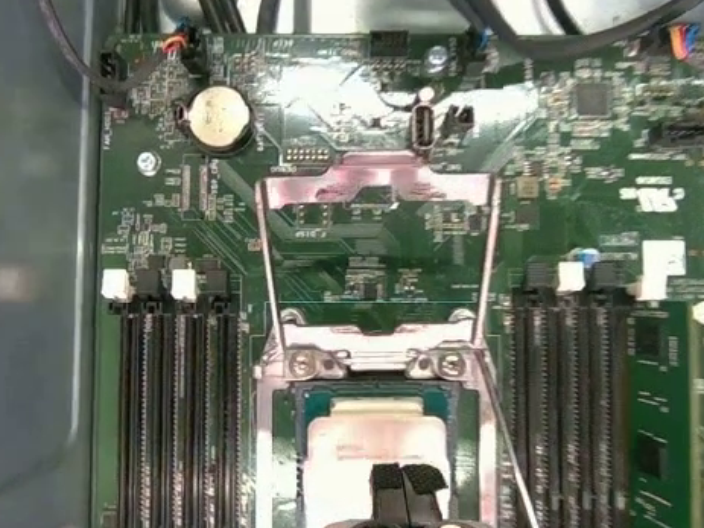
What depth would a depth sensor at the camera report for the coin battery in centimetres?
19.3

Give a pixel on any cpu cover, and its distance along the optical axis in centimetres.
(373,177), 19.4cm

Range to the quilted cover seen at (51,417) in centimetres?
not in view

